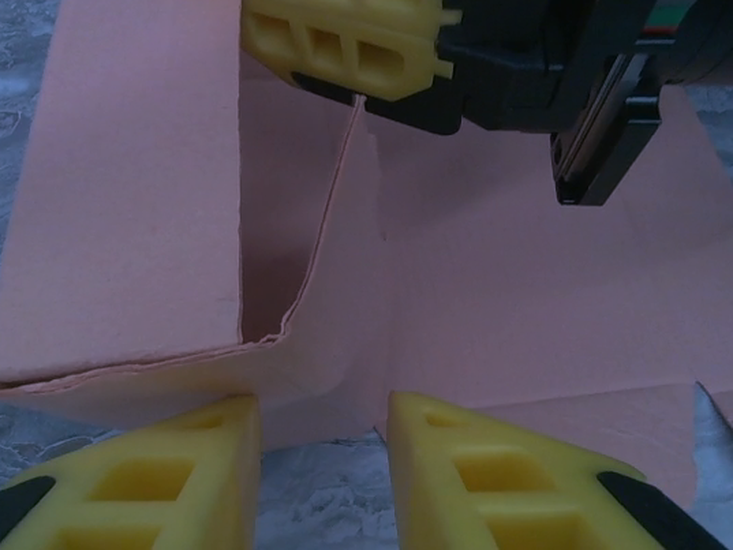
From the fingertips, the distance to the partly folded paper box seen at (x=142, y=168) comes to 2.1 inches.
